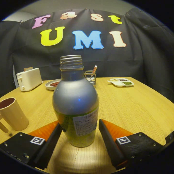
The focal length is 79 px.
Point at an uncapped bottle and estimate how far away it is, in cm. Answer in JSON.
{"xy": [75, 104], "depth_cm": 8.3}
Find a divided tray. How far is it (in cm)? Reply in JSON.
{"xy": [121, 82], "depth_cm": 44.5}
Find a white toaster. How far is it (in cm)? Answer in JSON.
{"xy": [29, 79], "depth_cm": 51.6}
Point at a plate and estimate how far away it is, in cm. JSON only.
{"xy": [48, 86], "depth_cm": 47.6}
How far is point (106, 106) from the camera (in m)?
0.27
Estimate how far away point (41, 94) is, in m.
0.43
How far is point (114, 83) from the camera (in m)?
0.44
